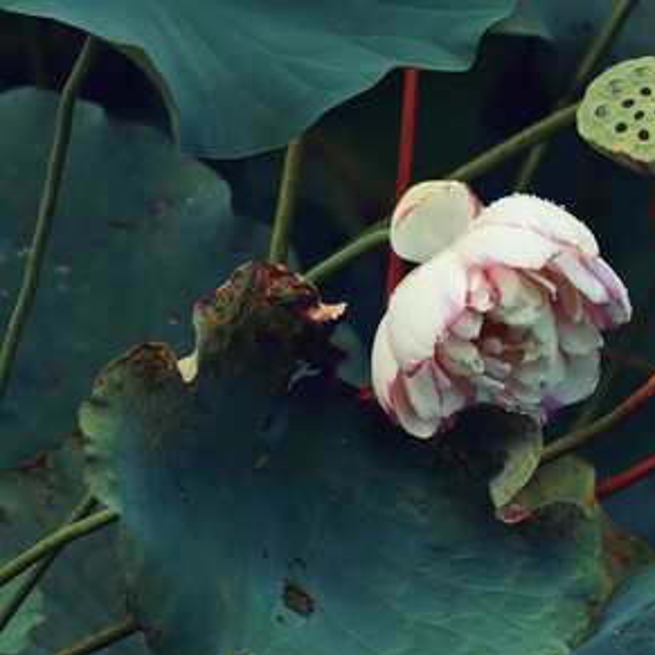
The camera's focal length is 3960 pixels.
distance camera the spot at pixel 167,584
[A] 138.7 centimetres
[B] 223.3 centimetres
B
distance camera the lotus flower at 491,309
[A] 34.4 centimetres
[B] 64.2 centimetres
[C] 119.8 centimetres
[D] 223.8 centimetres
D
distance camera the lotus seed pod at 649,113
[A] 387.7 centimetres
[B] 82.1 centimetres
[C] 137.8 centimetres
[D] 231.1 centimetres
D
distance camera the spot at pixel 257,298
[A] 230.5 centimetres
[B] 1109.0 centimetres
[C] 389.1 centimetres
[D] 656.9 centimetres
A
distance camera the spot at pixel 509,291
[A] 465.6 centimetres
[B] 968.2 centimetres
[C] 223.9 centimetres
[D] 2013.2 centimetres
C
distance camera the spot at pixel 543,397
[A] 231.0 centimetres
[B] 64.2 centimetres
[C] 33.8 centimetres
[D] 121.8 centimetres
A
